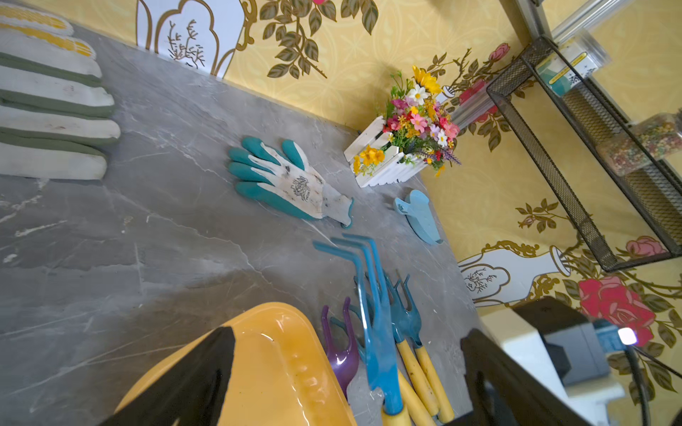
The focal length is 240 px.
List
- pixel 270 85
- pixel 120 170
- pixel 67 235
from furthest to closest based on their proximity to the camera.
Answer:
pixel 270 85
pixel 120 170
pixel 67 235

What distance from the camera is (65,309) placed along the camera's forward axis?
7.73 inches

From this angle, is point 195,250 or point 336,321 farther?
point 336,321

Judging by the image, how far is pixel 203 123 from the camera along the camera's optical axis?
0.356 metres

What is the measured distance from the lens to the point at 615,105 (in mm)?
482

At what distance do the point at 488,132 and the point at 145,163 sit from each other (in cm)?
78.4

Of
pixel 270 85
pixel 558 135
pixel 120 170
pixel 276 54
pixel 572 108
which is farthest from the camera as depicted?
pixel 558 135

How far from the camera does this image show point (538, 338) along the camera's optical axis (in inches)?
4.73

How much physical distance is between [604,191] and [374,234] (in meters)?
0.492

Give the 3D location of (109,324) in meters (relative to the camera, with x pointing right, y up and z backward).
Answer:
(-0.204, -0.097, -0.207)

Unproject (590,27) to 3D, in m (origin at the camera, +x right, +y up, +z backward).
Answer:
(0.549, 0.370, -0.525)

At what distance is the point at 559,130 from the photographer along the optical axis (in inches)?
22.17

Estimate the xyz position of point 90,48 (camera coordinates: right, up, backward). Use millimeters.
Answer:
(-313, 183, -295)

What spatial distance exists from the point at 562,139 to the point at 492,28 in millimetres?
289

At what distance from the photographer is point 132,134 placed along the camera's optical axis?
0.288m

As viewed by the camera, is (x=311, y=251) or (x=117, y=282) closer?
(x=117, y=282)

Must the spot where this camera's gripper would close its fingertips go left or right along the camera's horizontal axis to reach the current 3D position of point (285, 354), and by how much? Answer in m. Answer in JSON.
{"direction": "left", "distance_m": 0.066}

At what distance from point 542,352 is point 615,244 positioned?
22.86 inches

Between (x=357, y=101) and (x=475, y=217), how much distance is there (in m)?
0.455

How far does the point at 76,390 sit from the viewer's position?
0.596 ft

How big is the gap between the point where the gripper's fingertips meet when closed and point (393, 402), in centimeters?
8.7

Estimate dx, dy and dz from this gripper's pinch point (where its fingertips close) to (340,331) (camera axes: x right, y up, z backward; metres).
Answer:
(-0.003, -0.118, -0.248)

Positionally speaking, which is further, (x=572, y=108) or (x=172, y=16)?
(x=572, y=108)

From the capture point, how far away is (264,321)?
25.2 cm

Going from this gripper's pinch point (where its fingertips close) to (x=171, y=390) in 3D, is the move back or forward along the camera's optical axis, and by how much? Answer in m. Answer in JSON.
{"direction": "back", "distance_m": 0.029}

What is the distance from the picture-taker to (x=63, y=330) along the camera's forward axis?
0.191m

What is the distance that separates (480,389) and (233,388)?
247 millimetres
